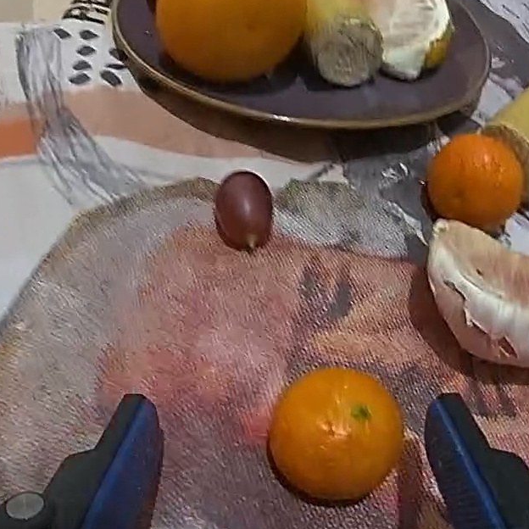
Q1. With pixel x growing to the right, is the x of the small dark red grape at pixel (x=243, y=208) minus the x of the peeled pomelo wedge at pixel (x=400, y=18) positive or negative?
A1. Negative

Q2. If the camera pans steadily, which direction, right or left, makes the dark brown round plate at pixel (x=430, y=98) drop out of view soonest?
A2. Left

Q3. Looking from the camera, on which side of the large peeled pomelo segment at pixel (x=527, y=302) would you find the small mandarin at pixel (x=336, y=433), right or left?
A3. Left

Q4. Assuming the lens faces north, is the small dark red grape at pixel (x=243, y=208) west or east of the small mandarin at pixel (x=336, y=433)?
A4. West

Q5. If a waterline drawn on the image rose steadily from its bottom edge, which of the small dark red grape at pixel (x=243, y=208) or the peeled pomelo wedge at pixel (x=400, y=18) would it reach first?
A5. The small dark red grape

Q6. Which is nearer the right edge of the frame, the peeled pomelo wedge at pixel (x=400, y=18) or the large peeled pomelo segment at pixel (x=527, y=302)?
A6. The large peeled pomelo segment

